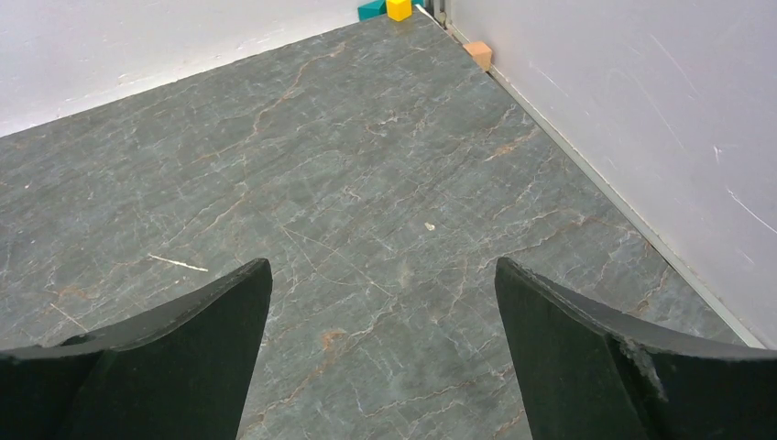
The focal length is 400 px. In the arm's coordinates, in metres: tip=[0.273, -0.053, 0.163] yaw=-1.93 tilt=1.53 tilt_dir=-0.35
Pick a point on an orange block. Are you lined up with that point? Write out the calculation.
Orange block: pixel (481, 54)
Where the gripper would land if lowered vertically: (414, 379)
Offset right in the image ≈ 0.102 m
Offset up in the image ≈ 0.400 m
Image right, in the arm's axes = (cos(yaw), sin(yaw)) = (cos(-1.93), sin(-1.93)) = (-0.352, -0.936)
Image up, in the arm's axes = (-sin(yaw), cos(yaw)) = (0.936, -0.352)
Move = offset right × image right + offset up × image up = 0.102 × (-0.352, -0.936) + 0.400 × (0.936, -0.352) = (0.338, -0.236) m
Target = tip + move = (0.273, -0.053) + (0.338, -0.236) = (0.611, -0.289) m
Distance to move = √(0.338² + (-0.236)²) = 0.412 m
Lined up (within 0.02 m)? 0.412 ≥ 0.02, so no
